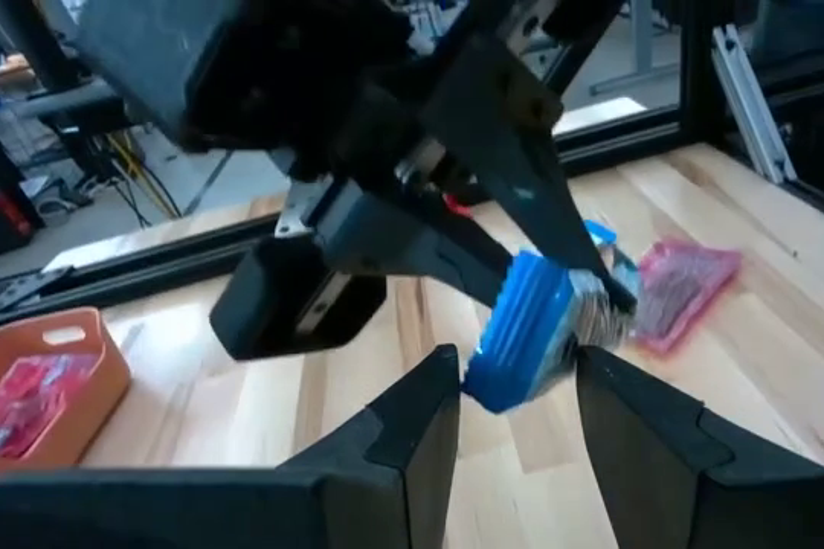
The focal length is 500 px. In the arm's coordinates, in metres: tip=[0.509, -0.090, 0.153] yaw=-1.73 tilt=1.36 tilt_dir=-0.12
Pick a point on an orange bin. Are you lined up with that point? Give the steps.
Orange bin: pixel (67, 333)
Spot straight below the gripper: (520, 365)
Gap right in the image ≈ -0.352 m
Gap up in the image ≈ 0.216 m
Image right, in the arm's axes = (cos(yaw), sin(yaw)) = (cos(-1.73), sin(-1.73)) = (-0.159, -0.987)
Image up, in the arm's axes = (-sin(yaw), cos(yaw)) = (0.987, -0.159)
Move = gap right × image right + gap up × image up = -0.352 × (-0.159, -0.987) + 0.216 × (0.987, -0.159) = (0.269, 0.313) m
Goal = tip + move = (0.509, -0.090) + (0.269, 0.313) = (0.778, 0.223) m
Length of the move = √(0.269² + 0.313²) = 0.413 m
Lined up (within 0.02 m)? 0.413 ≥ 0.02, so no
